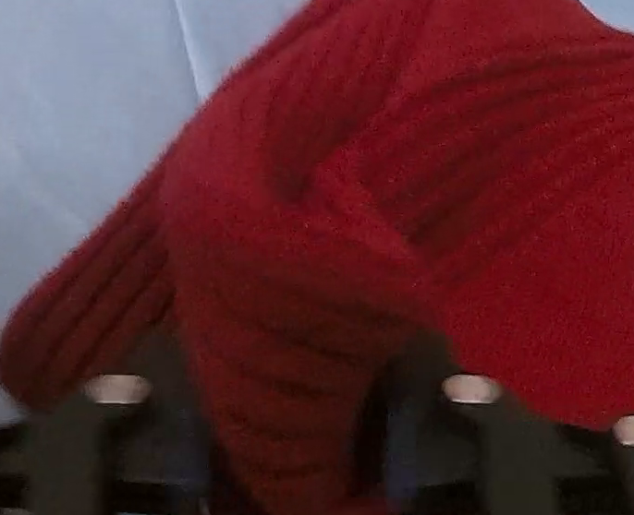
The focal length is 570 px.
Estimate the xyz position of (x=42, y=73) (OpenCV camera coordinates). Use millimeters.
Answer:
(-102, -65, 185)

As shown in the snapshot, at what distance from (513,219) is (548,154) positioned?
0.03 m

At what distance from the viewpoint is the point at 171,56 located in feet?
0.69

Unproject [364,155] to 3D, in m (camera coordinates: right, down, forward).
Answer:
(0.011, -0.023, 0.130)

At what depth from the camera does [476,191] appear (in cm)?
14.0

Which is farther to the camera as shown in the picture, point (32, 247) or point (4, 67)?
point (4, 67)

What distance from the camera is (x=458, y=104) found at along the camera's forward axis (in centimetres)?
14.2

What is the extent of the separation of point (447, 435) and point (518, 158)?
9.1cm

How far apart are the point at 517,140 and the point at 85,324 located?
0.12 meters

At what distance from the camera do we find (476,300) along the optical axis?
0.13 metres

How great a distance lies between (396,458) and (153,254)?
79mm

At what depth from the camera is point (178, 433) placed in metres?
0.08

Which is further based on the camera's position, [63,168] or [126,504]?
[63,168]

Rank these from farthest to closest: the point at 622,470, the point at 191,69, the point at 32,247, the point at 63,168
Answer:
the point at 191,69 > the point at 63,168 > the point at 32,247 > the point at 622,470

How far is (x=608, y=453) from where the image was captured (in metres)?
0.07

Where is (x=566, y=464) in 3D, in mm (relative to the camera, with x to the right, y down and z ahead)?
(35, 31, 73)

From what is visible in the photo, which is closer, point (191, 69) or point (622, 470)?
point (622, 470)

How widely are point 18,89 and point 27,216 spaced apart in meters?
0.06

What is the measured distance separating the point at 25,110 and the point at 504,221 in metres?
0.16

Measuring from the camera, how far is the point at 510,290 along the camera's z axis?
13.3 cm

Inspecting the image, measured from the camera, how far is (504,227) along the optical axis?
0.457 ft

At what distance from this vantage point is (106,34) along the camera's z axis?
207mm

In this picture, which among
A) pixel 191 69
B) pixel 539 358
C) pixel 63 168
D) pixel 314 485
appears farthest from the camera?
pixel 191 69
